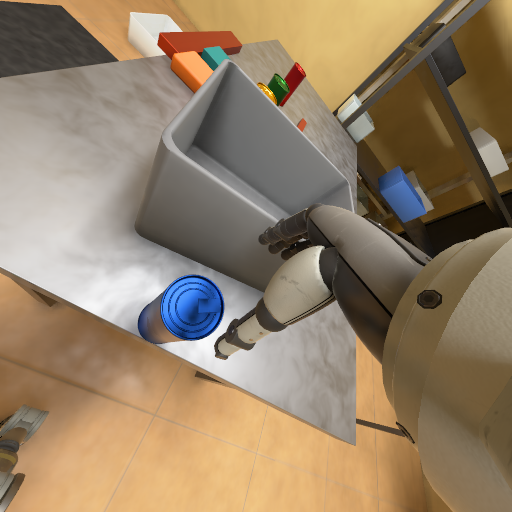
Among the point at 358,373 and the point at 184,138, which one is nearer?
the point at 184,138

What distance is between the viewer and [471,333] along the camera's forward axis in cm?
2.9

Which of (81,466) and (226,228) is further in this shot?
(81,466)

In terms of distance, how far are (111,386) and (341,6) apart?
3371 millimetres

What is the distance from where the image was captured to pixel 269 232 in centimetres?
16.2

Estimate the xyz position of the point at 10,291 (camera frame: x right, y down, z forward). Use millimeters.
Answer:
(-915, 132, 724)

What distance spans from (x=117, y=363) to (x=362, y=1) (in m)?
3.333

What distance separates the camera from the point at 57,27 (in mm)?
1199

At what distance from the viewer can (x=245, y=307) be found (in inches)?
14.56

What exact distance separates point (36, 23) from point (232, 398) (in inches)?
95.22

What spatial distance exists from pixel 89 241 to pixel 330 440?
184.3 centimetres

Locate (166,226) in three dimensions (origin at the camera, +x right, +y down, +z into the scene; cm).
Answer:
(-12.2, -4.0, 26.4)

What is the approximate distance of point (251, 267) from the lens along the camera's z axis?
1.055 ft

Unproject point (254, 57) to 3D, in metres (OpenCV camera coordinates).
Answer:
(-0.007, -0.872, 0.853)

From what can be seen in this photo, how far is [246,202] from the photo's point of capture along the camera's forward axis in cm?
20.6

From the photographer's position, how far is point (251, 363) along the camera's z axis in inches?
13.26

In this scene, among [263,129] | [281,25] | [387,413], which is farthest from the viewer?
[281,25]

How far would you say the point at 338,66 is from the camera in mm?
2118

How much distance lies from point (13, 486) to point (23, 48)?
1.856 meters

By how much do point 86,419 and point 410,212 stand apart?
270.2 centimetres

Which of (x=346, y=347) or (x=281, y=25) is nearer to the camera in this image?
(x=346, y=347)

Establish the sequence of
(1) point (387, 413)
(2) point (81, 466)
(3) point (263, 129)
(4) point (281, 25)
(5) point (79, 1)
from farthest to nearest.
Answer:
(4) point (281, 25) → (1) point (387, 413) → (5) point (79, 1) → (2) point (81, 466) → (3) point (263, 129)

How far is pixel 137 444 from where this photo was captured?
0.780 m
